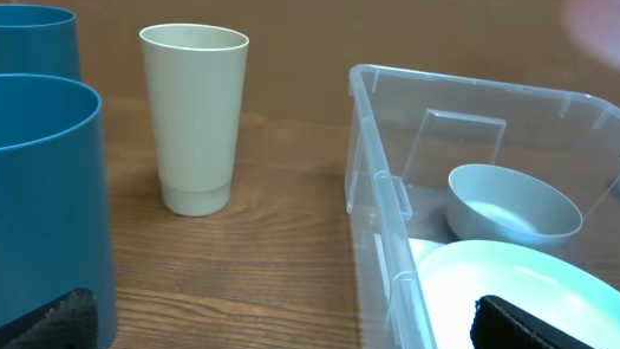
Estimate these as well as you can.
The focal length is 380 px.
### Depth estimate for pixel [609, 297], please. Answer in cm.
~30.6cm

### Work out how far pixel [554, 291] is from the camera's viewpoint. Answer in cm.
~32.3cm

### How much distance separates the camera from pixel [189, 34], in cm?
~34.7cm

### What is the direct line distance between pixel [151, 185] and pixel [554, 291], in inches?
~15.4in

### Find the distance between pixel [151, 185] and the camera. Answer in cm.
~40.8cm

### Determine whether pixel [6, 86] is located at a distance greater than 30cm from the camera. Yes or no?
no

